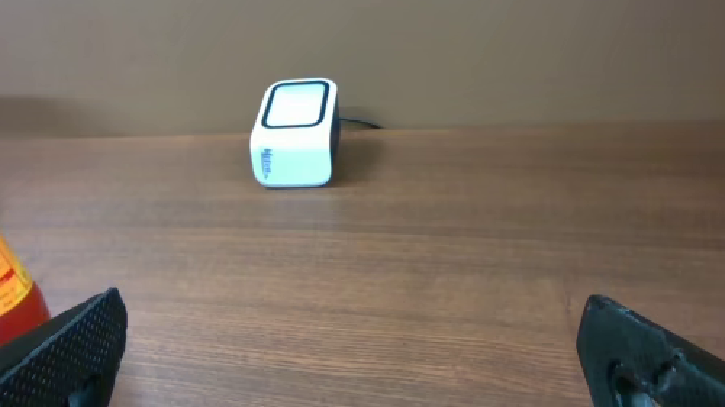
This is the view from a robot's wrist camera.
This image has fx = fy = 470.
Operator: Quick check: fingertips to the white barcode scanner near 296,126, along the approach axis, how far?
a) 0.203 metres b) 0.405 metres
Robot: b)
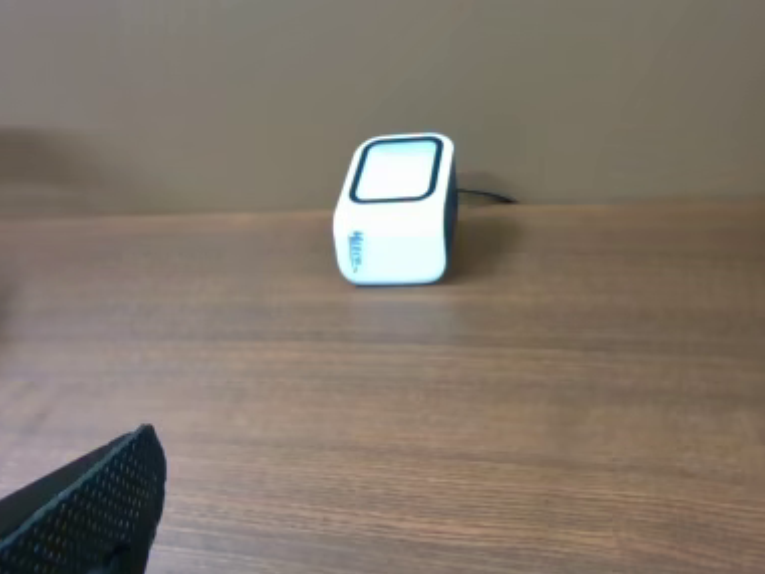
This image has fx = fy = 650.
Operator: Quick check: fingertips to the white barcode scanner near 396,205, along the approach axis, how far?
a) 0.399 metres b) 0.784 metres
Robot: a)
